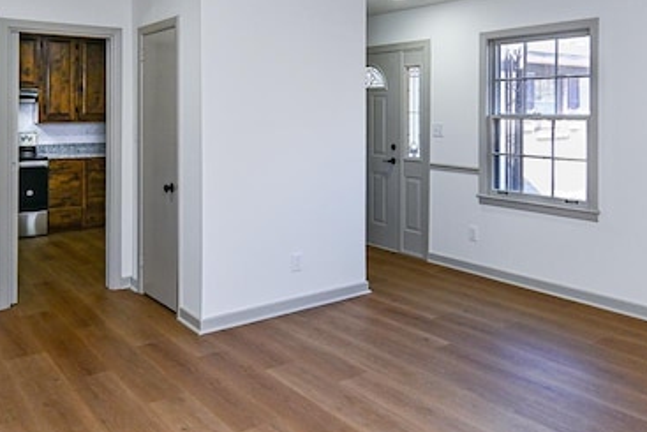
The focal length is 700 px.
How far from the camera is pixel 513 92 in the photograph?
239 inches

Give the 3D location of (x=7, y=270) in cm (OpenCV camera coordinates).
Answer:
(-236, 41, 510)

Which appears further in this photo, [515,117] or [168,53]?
[515,117]

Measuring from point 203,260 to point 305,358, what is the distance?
104cm

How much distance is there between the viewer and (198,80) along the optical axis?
4613 mm

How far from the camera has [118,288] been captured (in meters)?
5.76

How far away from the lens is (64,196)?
8.42 metres

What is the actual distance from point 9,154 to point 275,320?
7.51 ft

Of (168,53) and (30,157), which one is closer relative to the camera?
(168,53)

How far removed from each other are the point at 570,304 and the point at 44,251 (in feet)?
17.1

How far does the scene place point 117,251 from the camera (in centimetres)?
575

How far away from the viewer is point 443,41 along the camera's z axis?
21.6 feet

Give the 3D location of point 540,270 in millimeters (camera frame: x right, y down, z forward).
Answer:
(1787, 459, 5780)

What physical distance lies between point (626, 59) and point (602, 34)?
0.28 meters

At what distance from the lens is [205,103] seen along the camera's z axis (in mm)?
4603

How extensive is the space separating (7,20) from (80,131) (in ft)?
12.6

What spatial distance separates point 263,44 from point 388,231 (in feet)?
10.2

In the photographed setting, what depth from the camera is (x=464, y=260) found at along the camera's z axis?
6466mm

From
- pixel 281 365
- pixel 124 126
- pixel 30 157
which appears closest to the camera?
pixel 281 365

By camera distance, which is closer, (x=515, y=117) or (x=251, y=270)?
(x=251, y=270)

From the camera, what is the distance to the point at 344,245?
5509 millimetres

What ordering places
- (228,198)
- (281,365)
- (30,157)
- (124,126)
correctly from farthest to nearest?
1. (30,157)
2. (124,126)
3. (228,198)
4. (281,365)

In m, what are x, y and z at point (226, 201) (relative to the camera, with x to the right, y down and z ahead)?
(-0.66, -0.09, 4.74)
